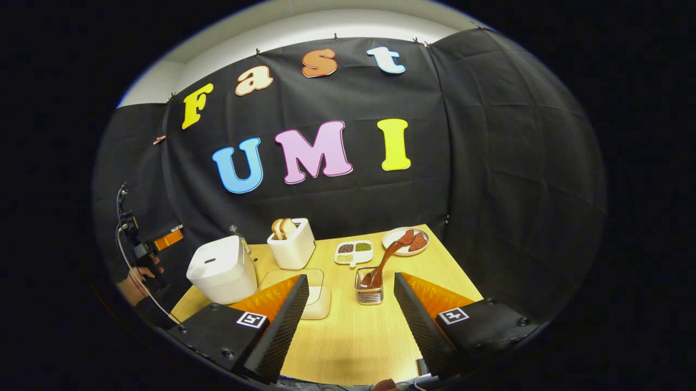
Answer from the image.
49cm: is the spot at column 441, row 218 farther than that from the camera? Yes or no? Yes.
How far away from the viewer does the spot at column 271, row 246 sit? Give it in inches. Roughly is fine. 24in.
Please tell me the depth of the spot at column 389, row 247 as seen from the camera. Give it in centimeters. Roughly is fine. 43cm.
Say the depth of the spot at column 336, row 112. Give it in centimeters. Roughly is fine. About 77cm.
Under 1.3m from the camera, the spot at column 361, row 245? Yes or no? Yes.
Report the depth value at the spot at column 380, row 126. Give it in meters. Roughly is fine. Somewhere near 0.80m.
